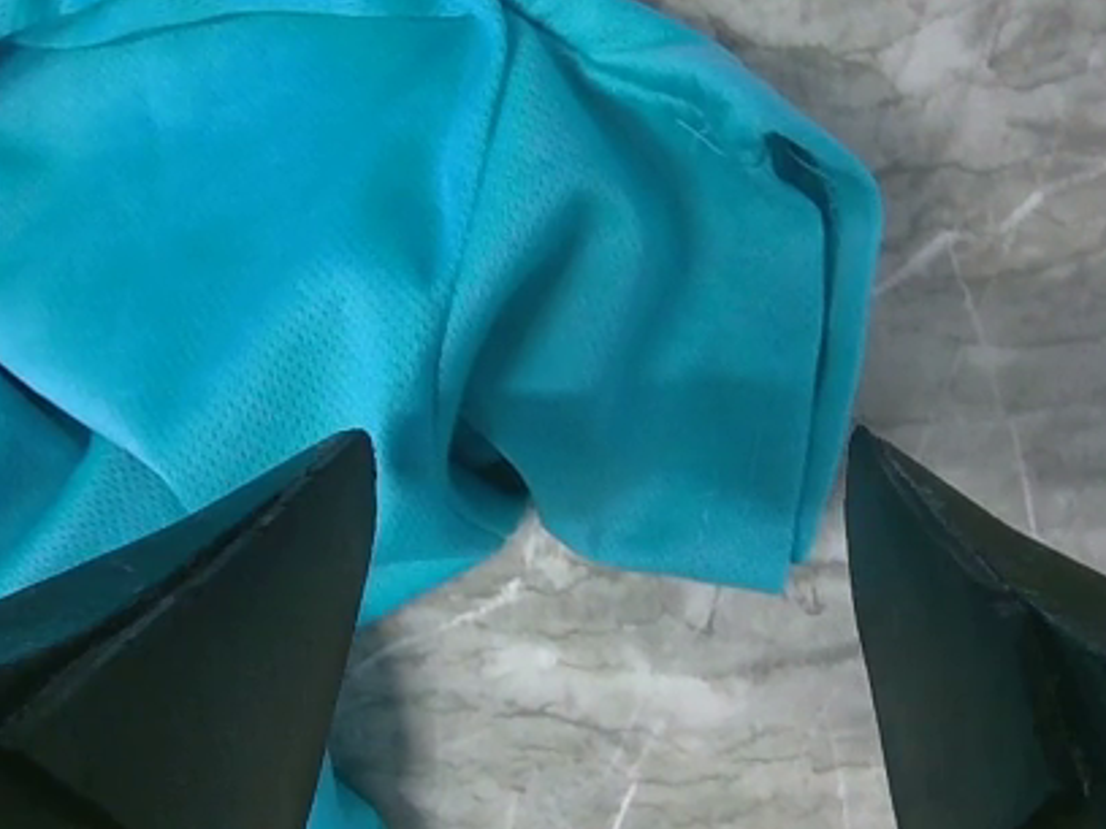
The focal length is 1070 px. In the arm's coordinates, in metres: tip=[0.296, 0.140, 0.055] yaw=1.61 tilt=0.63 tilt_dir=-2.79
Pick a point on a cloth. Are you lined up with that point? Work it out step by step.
Cloth: pixel (182, 150)
Where the gripper would land, going straight down: (639, 407)
Error right in the image ≈ -0.087 m
Error up in the image ≈ 0.037 m
Image right, in the arm's axes = (cos(yaw), sin(yaw)) = (cos(1.61), sin(1.61)) = (-0.039, 0.999)
Image up, in the arm's axes = (-sin(yaw), cos(yaw)) = (-0.999, -0.039)
Move = error right × image right + error up × image up = -0.087 × (-0.039, 0.999) + 0.037 × (-0.999, -0.039) = (-0.034, -0.088) m
Goal = tip + move = (0.296, 0.140) + (-0.034, -0.088) = (0.262, 0.052) m
Length of the move = √((-0.034)² + (-0.088)²) = 0.094 m
Lined up (within 0.02 m)? 0.094 ≥ 0.02, so no
